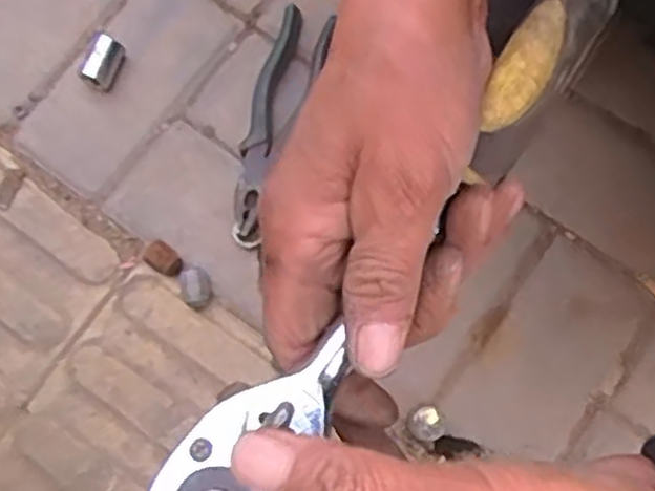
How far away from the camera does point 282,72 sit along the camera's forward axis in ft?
2.097

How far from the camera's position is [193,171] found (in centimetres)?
62.2

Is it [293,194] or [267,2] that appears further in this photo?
[267,2]

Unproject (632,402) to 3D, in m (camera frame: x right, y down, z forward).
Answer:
(0.224, 0.115, 0.570)

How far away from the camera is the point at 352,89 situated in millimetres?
227

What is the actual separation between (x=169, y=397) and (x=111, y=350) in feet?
0.183

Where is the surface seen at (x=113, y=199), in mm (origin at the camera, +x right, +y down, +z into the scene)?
(-169, -36, 625)

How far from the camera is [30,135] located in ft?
2.089

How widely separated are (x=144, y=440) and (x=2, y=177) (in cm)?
23.6

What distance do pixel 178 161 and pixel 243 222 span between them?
0.077 meters

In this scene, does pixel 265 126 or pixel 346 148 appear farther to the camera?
pixel 265 126

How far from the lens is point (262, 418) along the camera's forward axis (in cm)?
24.2

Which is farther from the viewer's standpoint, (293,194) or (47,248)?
(47,248)

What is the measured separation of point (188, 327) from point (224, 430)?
35.8 cm

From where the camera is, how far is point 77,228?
61.5 cm

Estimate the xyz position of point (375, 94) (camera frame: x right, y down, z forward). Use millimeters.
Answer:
(14, -43, 223)

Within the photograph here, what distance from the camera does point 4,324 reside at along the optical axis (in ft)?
1.978

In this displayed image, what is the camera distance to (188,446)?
0.785 feet

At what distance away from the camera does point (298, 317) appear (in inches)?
9.85

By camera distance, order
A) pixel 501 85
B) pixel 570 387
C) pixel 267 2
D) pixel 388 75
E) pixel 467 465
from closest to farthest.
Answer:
pixel 467 465
pixel 388 75
pixel 501 85
pixel 570 387
pixel 267 2

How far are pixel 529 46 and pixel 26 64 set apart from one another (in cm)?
50.1

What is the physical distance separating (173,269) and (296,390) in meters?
0.367

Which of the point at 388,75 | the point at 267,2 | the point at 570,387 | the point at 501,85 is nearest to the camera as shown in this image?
the point at 388,75
